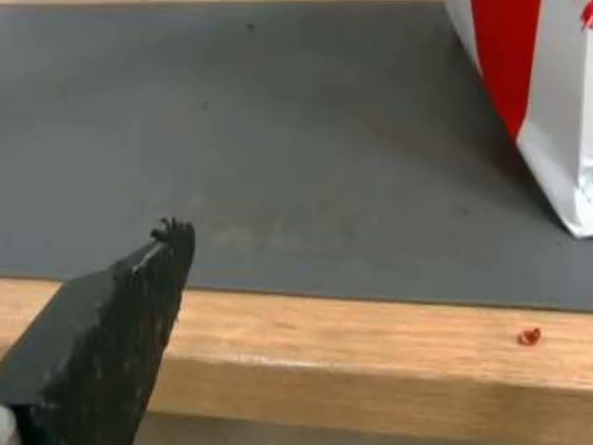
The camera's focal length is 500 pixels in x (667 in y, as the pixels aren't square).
### pixel x=223, y=363 further from lens than pixel x=7, y=76
No

### how far away is pixel x=461, y=307 from the camera in this shot
About 193mm

### For my depth test, please say which of pixel x=121, y=190 and pixel x=470, y=381 is the farther object.
Pixel x=121, y=190

### Distance, pixel x=461, y=307 to pixel x=470, y=381?
About 30mm

### Work out how far pixel x=57, y=237 is from the camera's viewpoint.
About 261mm

### For this image, determine the depth of pixel x=528, y=218.
About 230mm

